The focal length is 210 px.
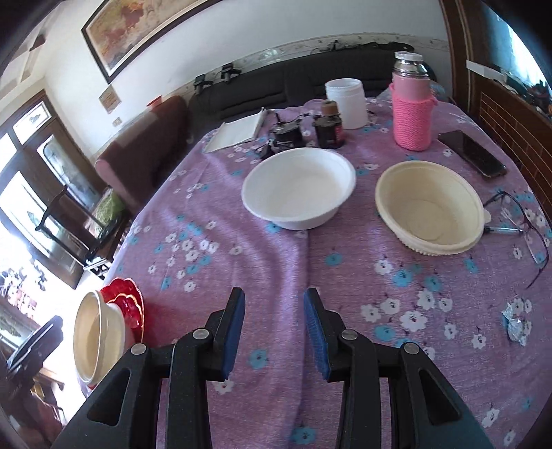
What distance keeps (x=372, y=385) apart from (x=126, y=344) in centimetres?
28.9

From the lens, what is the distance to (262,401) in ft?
0.54

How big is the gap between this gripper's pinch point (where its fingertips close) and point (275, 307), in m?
0.11

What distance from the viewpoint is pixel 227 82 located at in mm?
1250

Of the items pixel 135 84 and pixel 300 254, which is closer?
pixel 300 254

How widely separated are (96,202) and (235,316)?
3603 millimetres

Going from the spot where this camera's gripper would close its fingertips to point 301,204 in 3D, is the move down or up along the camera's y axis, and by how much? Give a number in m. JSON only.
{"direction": "up", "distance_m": 0.086}

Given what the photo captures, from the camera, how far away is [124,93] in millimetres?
1425

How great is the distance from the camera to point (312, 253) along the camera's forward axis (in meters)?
0.26

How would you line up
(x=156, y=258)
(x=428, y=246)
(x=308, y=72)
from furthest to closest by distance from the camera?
(x=308, y=72)
(x=156, y=258)
(x=428, y=246)

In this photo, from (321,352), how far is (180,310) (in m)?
0.25

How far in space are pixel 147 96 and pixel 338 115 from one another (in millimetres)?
2140

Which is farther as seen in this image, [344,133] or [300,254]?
[344,133]

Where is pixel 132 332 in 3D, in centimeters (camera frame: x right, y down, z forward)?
(-21.2, 14.2, 24.7)

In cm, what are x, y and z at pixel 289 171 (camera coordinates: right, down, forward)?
(2.7, -10.4, 31.8)

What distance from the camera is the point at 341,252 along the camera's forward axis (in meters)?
0.25

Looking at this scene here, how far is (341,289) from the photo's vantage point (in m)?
0.22

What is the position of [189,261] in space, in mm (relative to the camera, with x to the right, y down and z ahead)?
(-133, 38, 322)

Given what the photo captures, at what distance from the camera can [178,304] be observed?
0.28 meters

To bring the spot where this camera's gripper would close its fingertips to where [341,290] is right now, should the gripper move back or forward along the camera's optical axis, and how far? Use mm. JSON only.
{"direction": "forward", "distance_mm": 89}

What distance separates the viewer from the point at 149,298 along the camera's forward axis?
29.9cm

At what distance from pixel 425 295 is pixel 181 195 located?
50.0 centimetres

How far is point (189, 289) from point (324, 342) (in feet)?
0.85

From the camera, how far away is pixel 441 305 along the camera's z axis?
6.39 inches

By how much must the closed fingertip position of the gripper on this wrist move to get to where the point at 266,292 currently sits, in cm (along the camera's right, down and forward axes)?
(-0.9, 2.8, 11.7)

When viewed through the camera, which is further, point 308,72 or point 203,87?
point 203,87

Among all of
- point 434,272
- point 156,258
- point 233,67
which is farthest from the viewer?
point 233,67
